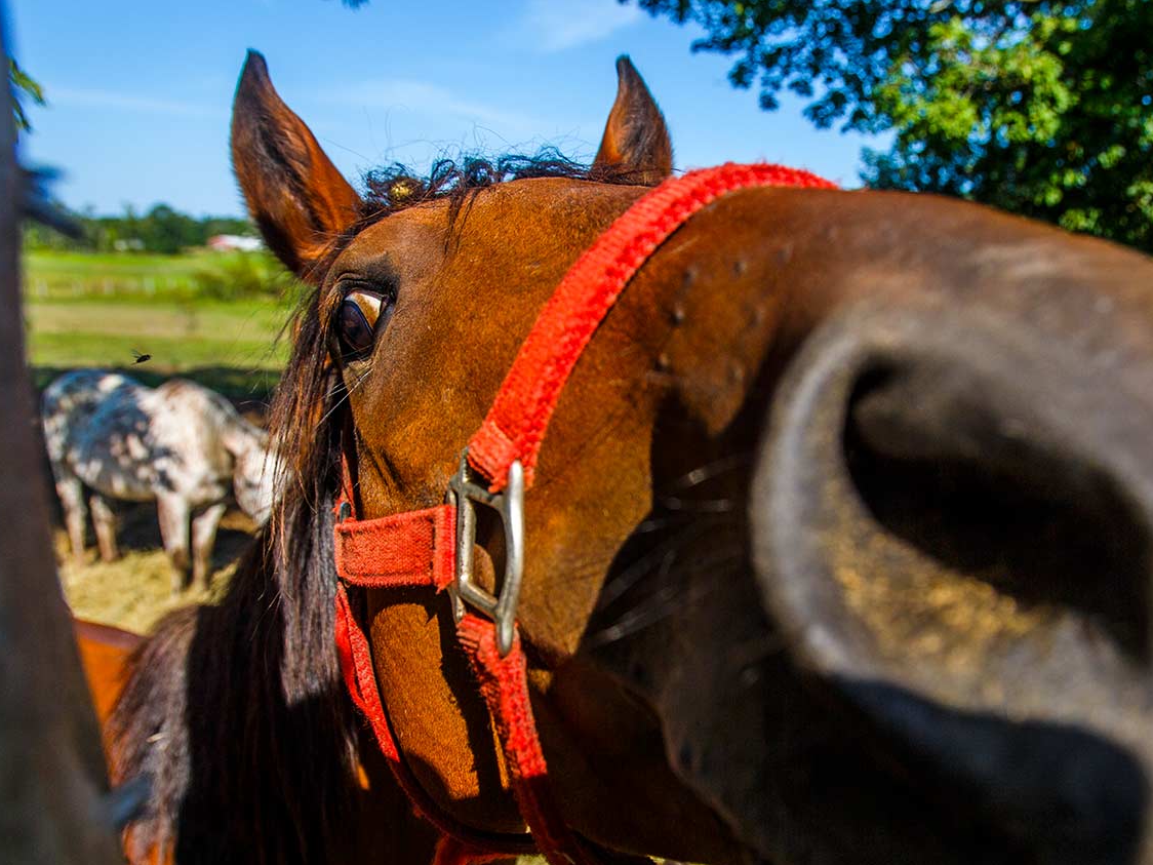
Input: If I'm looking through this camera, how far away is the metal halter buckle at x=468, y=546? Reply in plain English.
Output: From the viewpoint of this photo, the metal halter buckle at x=468, y=546 is 369mm away.
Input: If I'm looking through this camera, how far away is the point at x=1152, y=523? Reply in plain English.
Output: From the viewpoint of this photo, the point at x=1152, y=523 is 216mm away.
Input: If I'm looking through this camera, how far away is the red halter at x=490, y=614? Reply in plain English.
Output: From the viewpoint of this photo, the red halter at x=490, y=614 is 362mm away.
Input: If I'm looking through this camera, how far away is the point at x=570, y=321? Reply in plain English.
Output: From the viewpoint of this photo, the point at x=570, y=321 is 350mm away.
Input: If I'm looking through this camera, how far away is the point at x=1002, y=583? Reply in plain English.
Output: From the viewpoint of this photo, the point at x=1002, y=583 is 241mm away.
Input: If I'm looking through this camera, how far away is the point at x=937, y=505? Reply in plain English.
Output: From the viewpoint of this photo, the point at x=937, y=505 is 253mm away.
